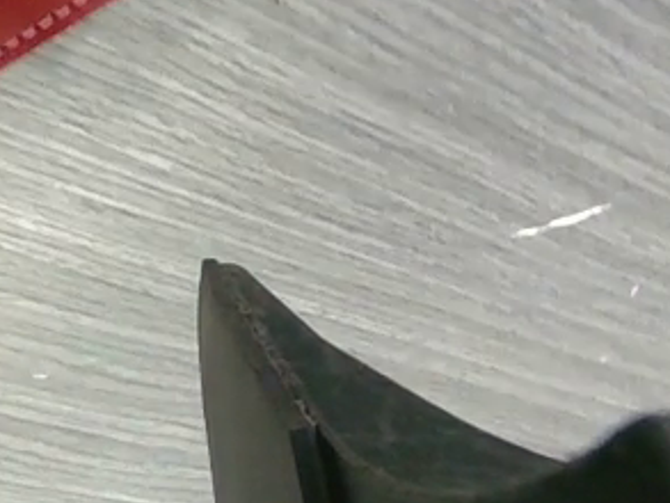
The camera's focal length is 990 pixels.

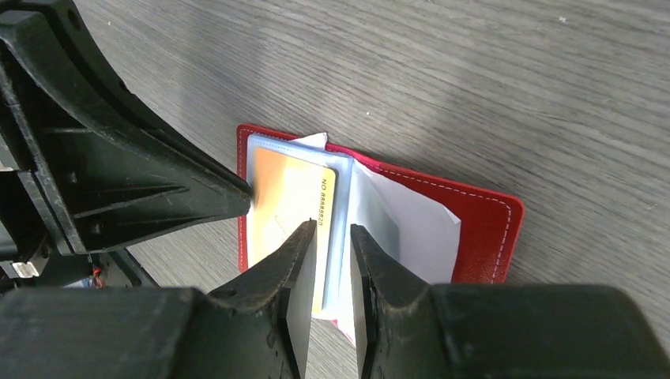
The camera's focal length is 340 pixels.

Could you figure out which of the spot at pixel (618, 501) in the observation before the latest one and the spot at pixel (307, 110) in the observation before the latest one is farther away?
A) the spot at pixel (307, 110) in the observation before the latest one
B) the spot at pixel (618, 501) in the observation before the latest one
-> A
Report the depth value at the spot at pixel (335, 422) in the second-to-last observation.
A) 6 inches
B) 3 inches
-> B
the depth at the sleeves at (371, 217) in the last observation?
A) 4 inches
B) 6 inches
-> B
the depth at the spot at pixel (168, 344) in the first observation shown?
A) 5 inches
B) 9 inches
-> B
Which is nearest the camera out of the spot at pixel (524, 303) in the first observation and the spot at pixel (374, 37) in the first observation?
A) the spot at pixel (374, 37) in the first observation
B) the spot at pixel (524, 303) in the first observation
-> A
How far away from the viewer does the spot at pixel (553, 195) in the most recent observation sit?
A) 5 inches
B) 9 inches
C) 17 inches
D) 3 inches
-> A
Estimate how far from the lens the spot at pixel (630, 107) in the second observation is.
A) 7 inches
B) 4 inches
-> B
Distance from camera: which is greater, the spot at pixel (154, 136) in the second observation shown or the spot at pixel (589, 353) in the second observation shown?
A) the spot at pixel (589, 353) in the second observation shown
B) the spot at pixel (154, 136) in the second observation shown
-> B
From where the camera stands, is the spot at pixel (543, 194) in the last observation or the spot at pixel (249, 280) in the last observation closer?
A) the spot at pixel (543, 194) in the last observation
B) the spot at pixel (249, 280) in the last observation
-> B
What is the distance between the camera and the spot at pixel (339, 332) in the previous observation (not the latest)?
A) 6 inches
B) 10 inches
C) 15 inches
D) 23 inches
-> B
